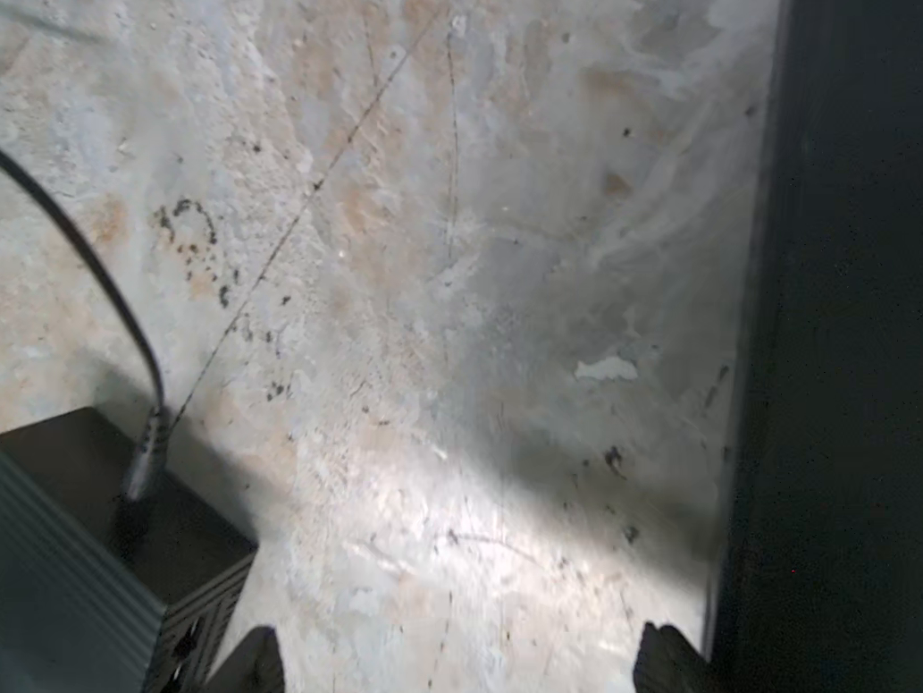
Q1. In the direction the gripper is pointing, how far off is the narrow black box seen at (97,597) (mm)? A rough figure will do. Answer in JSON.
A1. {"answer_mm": 37}

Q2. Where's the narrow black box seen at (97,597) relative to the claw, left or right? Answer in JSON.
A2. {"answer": "left"}

